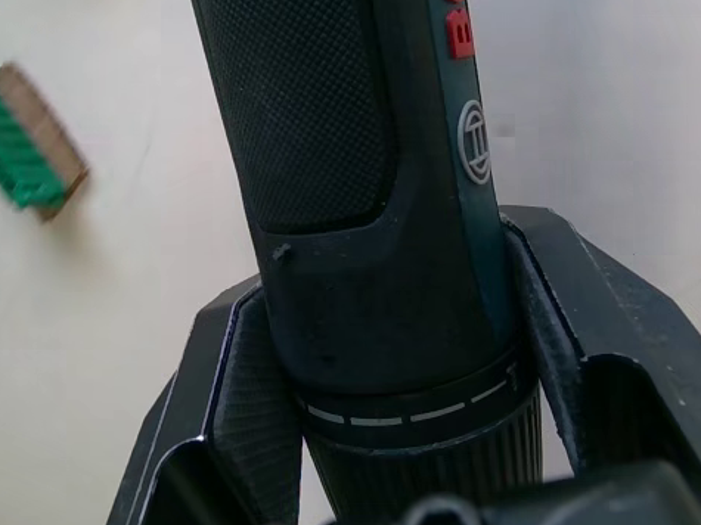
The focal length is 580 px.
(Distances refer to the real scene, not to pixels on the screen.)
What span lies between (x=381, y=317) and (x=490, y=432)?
0.022 m

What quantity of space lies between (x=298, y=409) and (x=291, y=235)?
27 mm

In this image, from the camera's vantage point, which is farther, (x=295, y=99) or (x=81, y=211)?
(x=81, y=211)

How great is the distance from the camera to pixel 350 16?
0.199 feet

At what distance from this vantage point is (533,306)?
0.231ft

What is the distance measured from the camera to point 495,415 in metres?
0.075

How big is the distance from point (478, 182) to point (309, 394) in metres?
0.036

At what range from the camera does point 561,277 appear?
0.225ft

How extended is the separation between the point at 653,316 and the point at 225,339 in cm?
5.1

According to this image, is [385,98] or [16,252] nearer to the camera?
[385,98]

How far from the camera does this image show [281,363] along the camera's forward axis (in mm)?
83

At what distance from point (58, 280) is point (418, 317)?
0.430 ft

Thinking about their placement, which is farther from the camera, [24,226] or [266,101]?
[24,226]

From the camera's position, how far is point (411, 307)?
0.231 feet

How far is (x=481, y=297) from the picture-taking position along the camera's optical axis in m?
0.072

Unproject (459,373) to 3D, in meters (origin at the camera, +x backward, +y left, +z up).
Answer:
(-0.073, -0.014, -0.014)

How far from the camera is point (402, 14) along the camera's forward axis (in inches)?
2.41

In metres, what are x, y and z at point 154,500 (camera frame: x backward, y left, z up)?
(-0.061, 0.020, -0.025)

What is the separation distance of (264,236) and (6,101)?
13.1 centimetres

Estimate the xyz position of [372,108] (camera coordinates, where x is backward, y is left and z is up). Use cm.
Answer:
(-6.3, -0.2, 1.7)

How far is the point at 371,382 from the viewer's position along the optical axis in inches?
2.92
